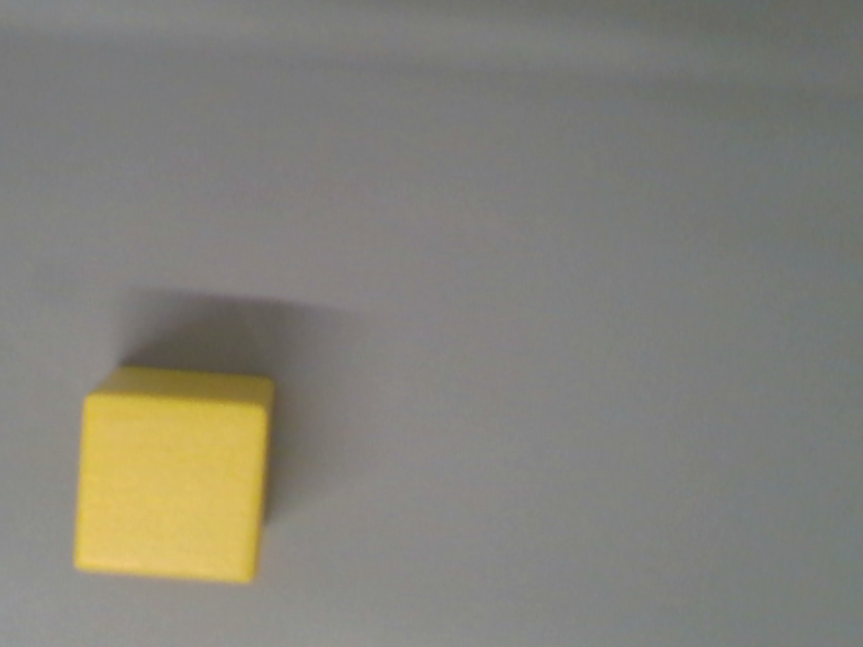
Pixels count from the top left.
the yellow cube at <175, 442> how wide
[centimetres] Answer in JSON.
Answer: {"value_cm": 4}
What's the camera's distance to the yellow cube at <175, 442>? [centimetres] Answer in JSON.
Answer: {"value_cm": 28}
